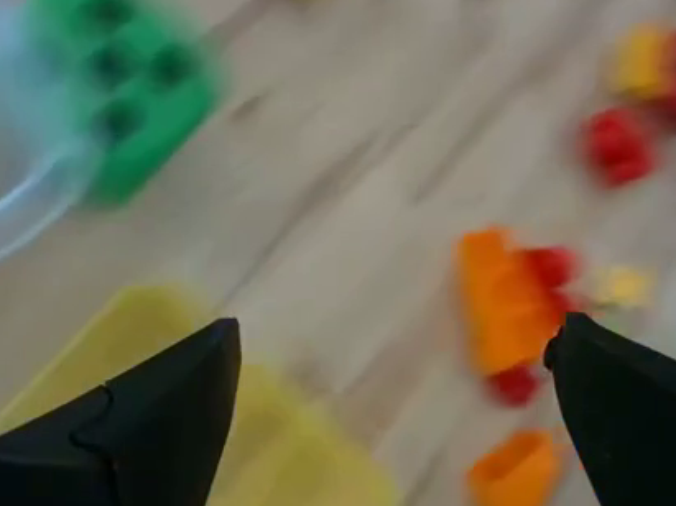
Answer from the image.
(1) To drag the orange block at pixel (509, 306) away from the centre of the photo, which way should it be pulled, right or left?
Solution: right
(2) Which way, right or left in the camera view, would the orange block at pixel (509, 306) need to slide to close the horizontal gap with the green die at pixel (117, 45)?
Solution: left
(3) If this photo were rotated a quarter turn clockwise, which part would the green die at pixel (117, 45) end up in, top or bottom?
Solution: top
